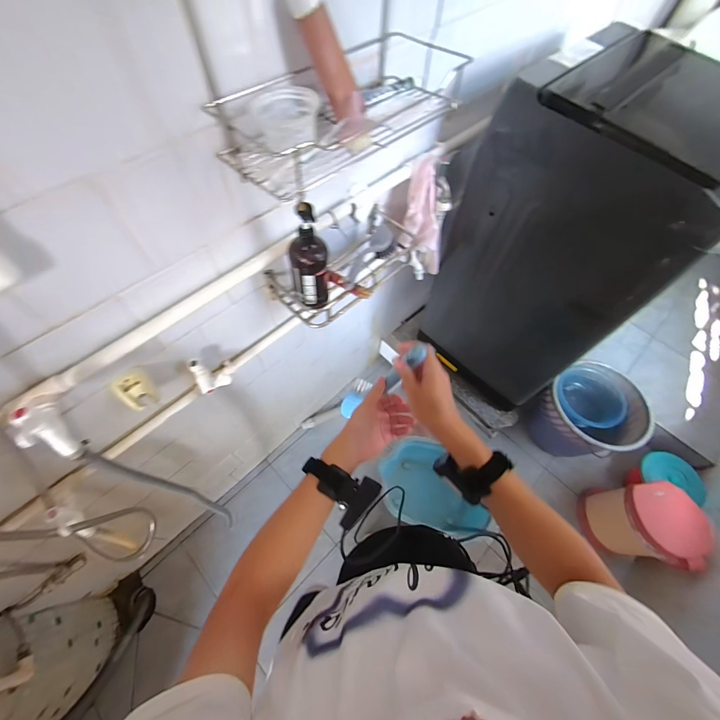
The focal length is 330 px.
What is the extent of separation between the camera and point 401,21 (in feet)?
1.69

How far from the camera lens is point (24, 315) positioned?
0.41 m

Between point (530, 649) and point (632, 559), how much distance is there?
56.32 inches

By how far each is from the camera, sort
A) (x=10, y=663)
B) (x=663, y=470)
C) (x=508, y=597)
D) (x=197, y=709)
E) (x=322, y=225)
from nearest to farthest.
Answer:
(x=197, y=709) → (x=508, y=597) → (x=322, y=225) → (x=10, y=663) → (x=663, y=470)

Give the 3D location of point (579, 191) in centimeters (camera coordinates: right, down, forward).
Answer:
(44.8, -34.5, 67.9)

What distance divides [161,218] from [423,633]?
1.796 feet

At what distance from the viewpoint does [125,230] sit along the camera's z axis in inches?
17.00

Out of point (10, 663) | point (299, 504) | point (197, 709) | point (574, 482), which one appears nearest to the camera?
point (197, 709)

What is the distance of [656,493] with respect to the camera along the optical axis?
1046 millimetres

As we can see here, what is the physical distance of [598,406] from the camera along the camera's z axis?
48.93 inches

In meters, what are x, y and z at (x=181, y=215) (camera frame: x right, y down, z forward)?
(-0.255, -0.206, 0.474)

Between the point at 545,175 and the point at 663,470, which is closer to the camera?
the point at 545,175

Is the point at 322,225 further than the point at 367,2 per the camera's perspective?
Yes

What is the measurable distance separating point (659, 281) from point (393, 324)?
3.175 feet

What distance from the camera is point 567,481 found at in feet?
4.55

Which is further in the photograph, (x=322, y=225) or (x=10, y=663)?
(x=10, y=663)

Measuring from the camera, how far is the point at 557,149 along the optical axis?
25.84 inches

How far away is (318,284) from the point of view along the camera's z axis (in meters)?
0.62

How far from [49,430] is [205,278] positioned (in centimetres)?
30.5

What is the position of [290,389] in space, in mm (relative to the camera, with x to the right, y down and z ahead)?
(-246, 102, 1170)

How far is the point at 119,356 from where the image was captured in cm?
51.9

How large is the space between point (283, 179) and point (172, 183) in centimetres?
15.8

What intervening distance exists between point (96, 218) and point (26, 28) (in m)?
0.17
